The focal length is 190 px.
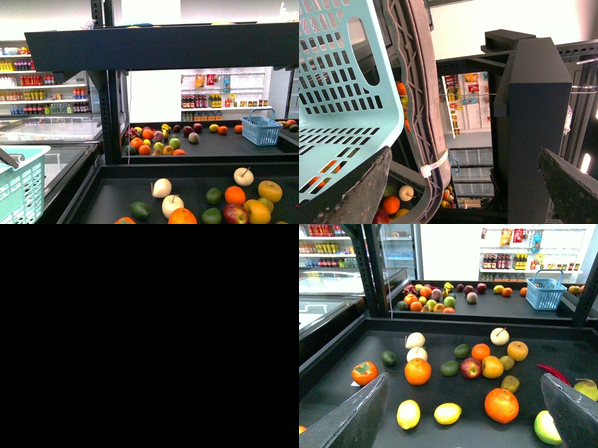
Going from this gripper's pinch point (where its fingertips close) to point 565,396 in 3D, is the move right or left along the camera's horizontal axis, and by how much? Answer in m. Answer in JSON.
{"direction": "right", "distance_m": 0.044}

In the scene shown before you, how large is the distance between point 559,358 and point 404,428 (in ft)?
2.329

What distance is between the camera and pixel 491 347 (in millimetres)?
915

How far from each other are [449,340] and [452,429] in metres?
0.507

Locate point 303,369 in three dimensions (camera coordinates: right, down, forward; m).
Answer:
(-0.517, 0.113, 0.656)

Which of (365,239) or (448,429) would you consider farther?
(365,239)

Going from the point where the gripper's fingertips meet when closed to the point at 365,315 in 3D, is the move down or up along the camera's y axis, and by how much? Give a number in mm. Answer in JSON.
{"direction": "up", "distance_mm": 156}

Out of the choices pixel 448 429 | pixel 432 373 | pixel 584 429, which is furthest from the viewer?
pixel 432 373

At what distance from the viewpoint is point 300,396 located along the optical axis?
638 mm

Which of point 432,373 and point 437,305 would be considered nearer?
point 432,373

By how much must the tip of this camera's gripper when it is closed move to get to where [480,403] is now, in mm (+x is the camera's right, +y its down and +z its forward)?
(96, 196, 516)

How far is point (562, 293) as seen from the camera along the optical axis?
1.222 m

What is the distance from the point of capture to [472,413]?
1.923 feet

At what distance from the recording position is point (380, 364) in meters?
0.805

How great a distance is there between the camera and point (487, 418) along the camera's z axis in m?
0.569

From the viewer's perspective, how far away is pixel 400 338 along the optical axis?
3.324 feet

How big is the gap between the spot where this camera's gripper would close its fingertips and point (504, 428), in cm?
52.4

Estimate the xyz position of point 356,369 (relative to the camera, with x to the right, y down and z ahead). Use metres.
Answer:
(-0.337, 0.114, 0.679)

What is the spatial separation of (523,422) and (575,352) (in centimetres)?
51.2

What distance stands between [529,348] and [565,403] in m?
0.887

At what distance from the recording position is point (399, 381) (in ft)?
2.343

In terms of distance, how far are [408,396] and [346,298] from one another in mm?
814

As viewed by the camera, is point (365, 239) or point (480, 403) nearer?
point (480, 403)

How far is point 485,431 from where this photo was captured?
0.534 meters

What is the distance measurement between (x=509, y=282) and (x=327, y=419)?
183.8 cm

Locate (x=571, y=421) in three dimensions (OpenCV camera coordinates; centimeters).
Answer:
(5.3, 3.6, 7.9)

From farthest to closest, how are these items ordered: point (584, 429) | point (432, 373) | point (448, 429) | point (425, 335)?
point (425, 335), point (432, 373), point (448, 429), point (584, 429)
